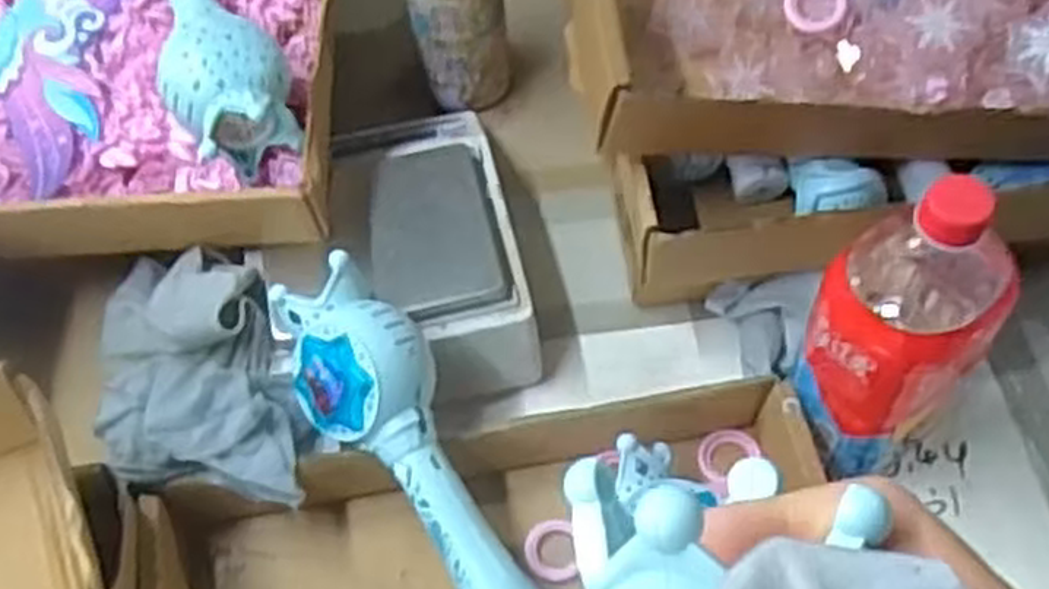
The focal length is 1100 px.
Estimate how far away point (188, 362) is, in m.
0.627
